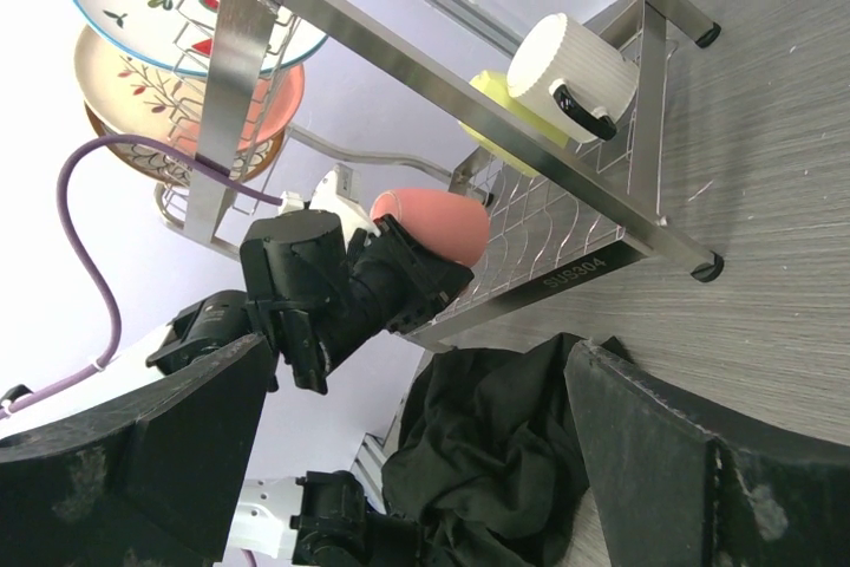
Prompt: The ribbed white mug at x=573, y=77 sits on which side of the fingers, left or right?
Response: right

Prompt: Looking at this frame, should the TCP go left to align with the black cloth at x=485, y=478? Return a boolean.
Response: false

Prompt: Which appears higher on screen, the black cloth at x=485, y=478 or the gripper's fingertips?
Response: the gripper's fingertips

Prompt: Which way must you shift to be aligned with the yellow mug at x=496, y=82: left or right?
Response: right

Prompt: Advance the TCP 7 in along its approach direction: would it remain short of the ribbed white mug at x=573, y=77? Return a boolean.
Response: true

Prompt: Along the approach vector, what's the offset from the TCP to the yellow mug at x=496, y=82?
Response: 16.4 in

